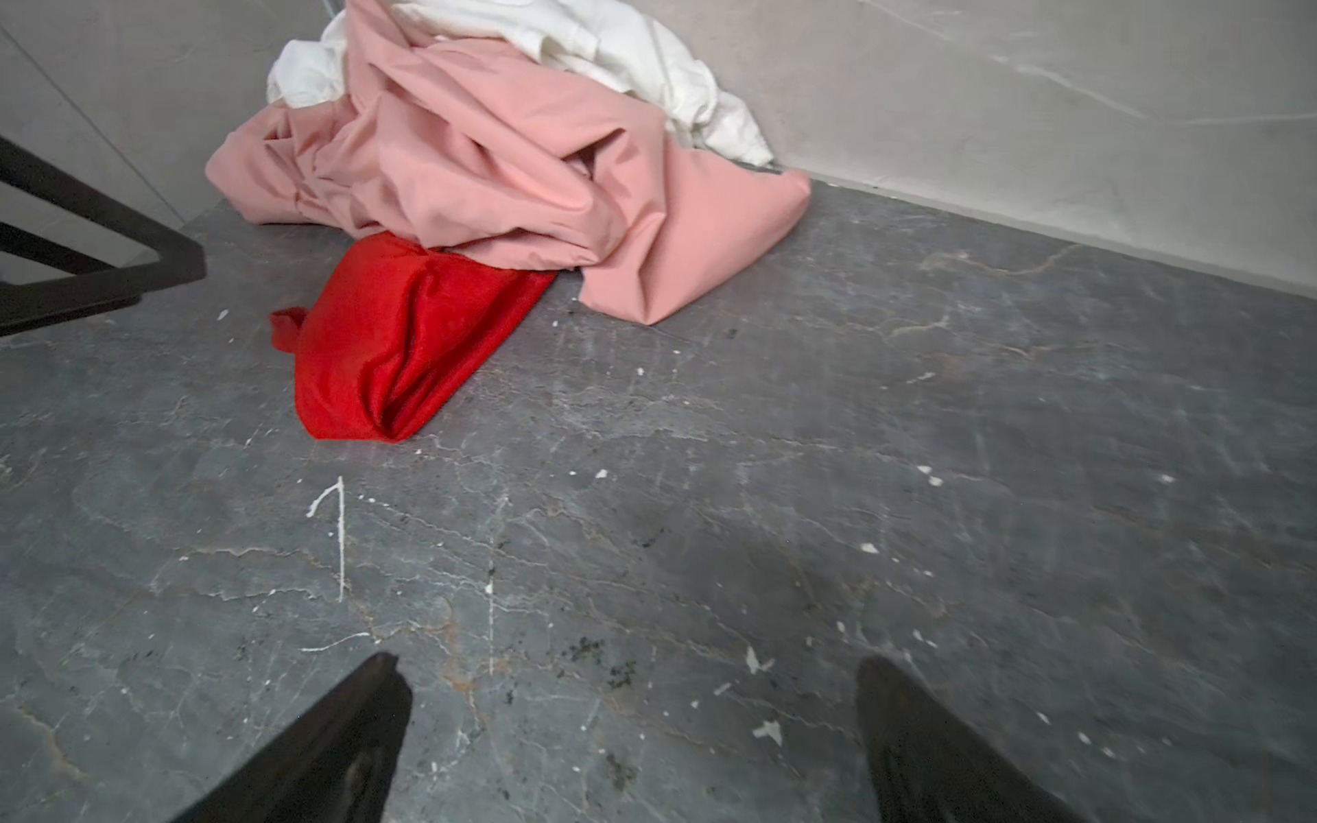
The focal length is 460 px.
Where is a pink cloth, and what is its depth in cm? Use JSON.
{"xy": [477, 152], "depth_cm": 27.3}
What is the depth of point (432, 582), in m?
0.233
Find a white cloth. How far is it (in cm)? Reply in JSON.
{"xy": [642, 64], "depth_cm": 37.4}
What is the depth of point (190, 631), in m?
0.232
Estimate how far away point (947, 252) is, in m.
0.319
